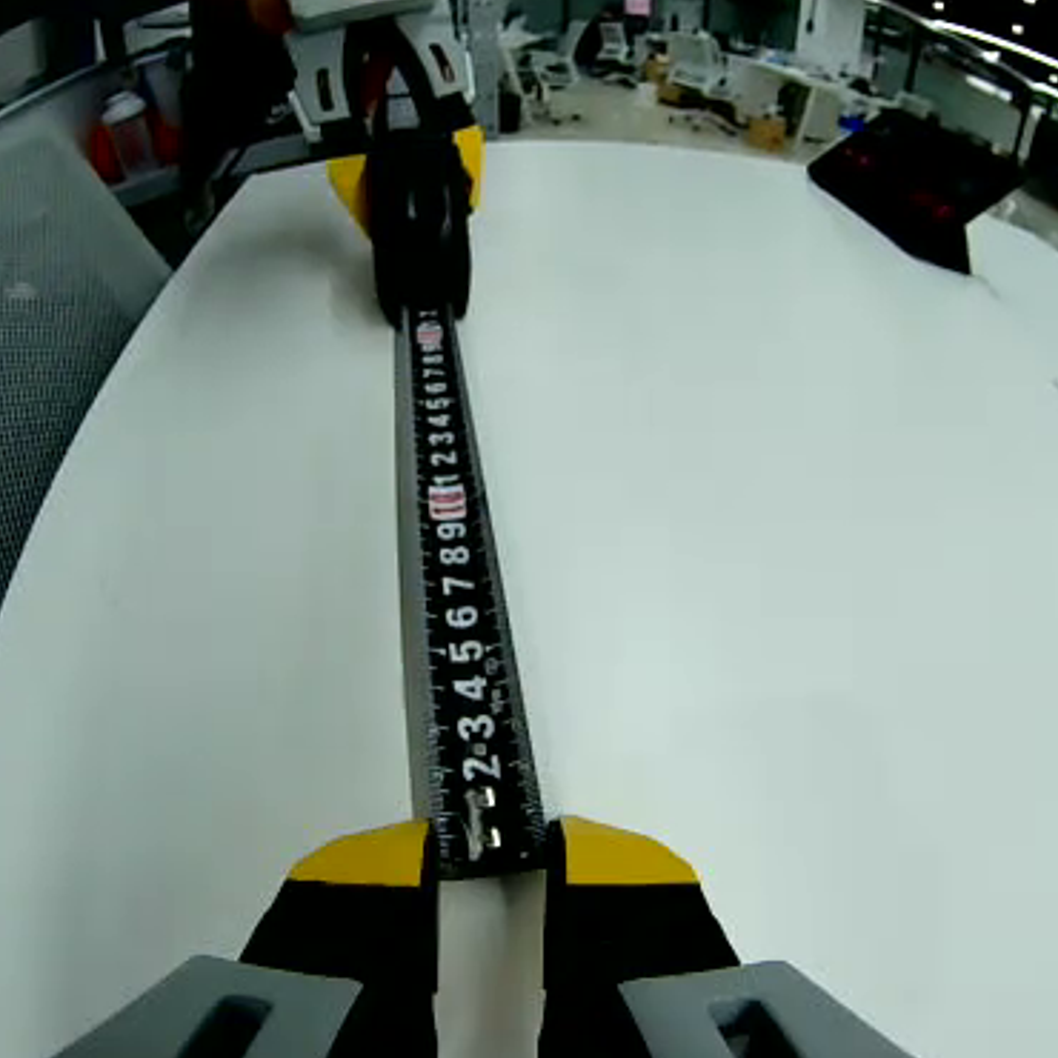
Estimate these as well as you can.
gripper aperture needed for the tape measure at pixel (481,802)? roughly 2.6 cm
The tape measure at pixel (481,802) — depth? roughly 11.7 cm
